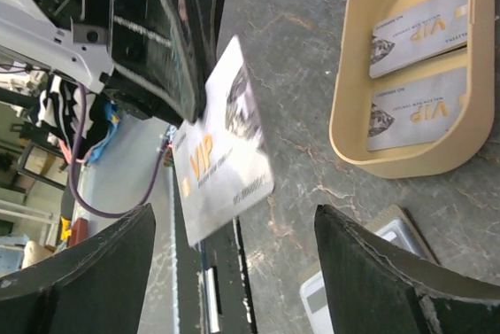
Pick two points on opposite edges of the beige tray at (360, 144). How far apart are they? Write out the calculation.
Real span ~ 10.8 cm
Edges: (339, 65), (493, 67)
Apparent span = sqrt((493 - 339)**2 + (67 - 65)**2) = 154 px
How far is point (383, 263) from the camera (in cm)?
8.6
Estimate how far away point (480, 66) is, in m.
0.23
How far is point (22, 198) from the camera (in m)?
4.87
